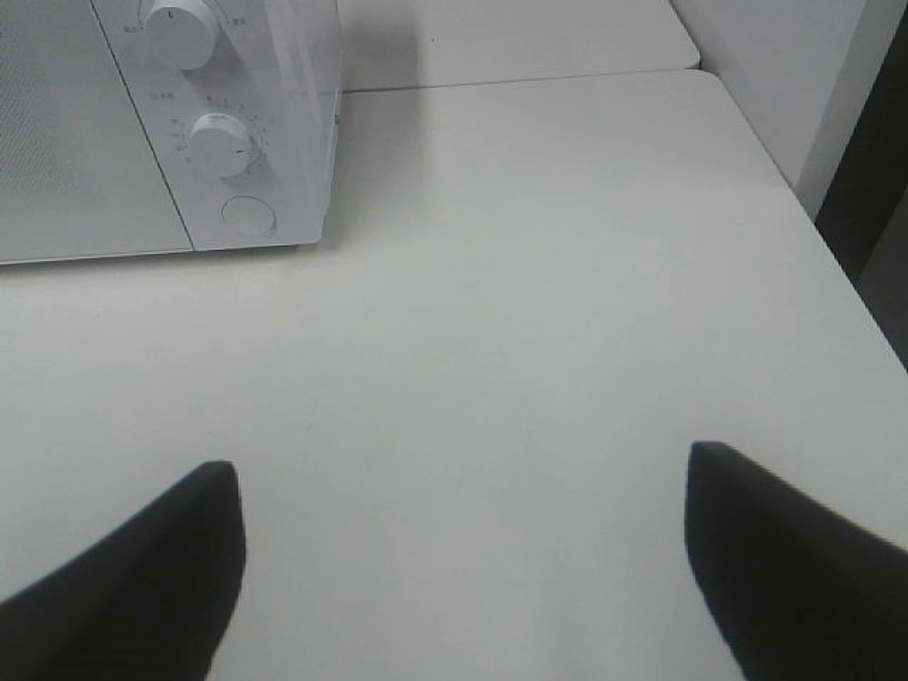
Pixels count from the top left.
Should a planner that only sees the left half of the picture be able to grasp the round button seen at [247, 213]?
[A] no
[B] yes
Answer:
B
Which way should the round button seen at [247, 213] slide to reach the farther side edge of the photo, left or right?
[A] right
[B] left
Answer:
A
